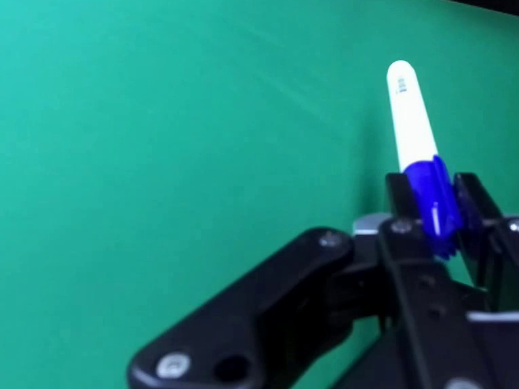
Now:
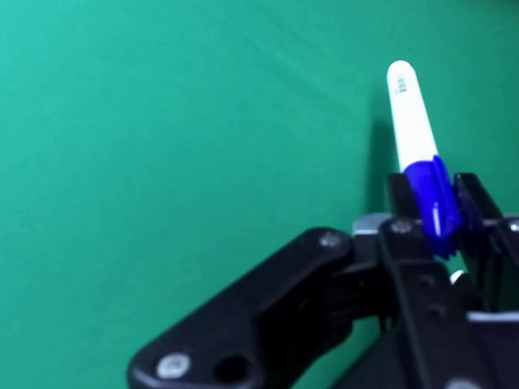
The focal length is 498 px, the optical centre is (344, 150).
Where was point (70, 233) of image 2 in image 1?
[109, 249]
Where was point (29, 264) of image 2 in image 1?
[77, 276]
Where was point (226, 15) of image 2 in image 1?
[238, 54]
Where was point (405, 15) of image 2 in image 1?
[398, 46]
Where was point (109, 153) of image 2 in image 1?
[140, 180]
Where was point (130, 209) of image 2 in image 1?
[158, 227]
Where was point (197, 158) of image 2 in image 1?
[214, 183]
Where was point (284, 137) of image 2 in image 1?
[288, 162]
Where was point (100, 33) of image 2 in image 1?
[130, 75]
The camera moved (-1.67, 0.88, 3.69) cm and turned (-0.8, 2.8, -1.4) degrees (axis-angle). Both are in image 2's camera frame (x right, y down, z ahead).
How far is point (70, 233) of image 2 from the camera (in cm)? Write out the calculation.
In image 1: (109, 249)
Lens distortion: small
Without the rotation = (109, 249) rotated by (0.8, -2.8, 1.4) degrees = (77, 238)
Parallax in x = 77 - 70 = 7 px, too small to triangulate
Depth: about 21.0 cm
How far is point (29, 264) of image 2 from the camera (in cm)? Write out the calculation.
In image 1: (77, 276)
Lens distortion: small
Without the rotation = (77, 276) rotated by (0.8, -2.8, 1.4) degrees = (43, 265)
Parallax in x = 43 - 29 = 14 px
Pixels from centre = 43 - 344 = -301 px
Depth = (focal length * move right - pixels from centre * move ahead) / parallax = (498 * (-1.67) - (-301) * 3.69) / 14 = (-831.66 - (-1110.69)) / 14 = 279.03 / 14 = 19.9 cm
